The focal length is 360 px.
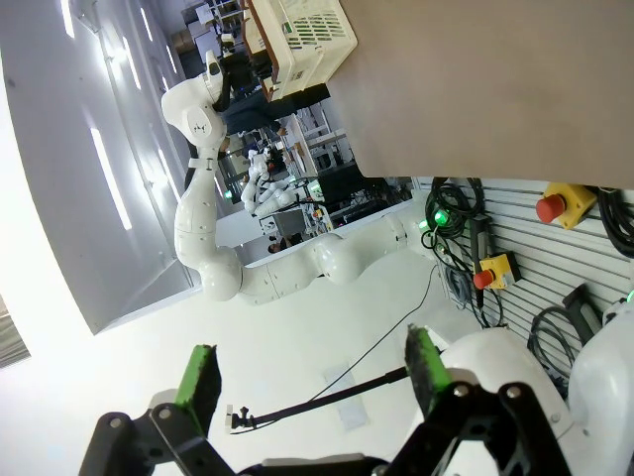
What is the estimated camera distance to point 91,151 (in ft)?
9.385

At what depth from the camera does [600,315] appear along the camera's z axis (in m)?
0.490

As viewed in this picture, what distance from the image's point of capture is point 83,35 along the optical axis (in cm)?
302.2

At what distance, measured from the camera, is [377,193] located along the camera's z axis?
347.2cm

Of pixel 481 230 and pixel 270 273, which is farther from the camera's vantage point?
pixel 270 273

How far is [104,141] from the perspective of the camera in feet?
10.509

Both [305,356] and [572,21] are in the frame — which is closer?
[572,21]

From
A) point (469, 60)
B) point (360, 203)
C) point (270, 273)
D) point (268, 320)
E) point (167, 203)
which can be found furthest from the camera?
point (167, 203)

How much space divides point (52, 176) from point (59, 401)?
175.6cm

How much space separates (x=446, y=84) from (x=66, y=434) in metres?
3.429

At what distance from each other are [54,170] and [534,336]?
118.77 inches

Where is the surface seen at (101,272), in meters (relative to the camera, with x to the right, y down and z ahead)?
(-1.726, 0.209, 2.498)

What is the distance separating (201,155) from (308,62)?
0.346 metres

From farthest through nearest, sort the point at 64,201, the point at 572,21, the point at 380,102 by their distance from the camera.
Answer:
the point at 64,201 > the point at 380,102 > the point at 572,21

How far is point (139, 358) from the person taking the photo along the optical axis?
210.4 cm

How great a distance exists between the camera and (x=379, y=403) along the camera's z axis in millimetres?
2328

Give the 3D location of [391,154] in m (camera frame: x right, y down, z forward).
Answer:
(0.190, -0.231, 0.862)

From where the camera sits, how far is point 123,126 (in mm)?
3845

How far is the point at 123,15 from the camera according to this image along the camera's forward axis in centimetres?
445.5

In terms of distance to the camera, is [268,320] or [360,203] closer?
[268,320]

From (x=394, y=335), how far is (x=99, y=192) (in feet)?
9.162

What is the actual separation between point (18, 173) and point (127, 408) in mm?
1830

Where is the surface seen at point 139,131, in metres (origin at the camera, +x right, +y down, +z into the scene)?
(-2.472, -1.599, 4.368)
